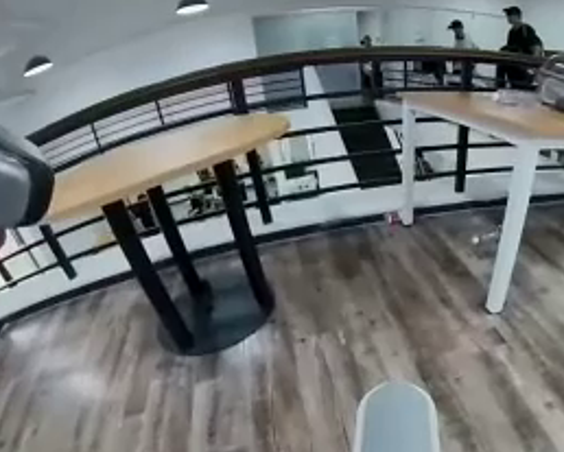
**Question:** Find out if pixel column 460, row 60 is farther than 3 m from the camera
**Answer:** no

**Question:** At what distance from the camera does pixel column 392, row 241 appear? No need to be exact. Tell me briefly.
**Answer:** It's about 1.8 m away.

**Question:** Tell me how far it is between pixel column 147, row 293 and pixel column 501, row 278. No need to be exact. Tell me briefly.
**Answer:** Looks like 1.3 m.

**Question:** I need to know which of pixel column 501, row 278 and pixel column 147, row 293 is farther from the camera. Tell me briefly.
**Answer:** pixel column 147, row 293

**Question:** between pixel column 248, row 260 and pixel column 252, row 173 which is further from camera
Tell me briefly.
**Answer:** Pixel column 252, row 173 is the farther one.

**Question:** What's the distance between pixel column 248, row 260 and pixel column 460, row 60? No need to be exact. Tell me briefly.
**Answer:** Close to 1.6 m.

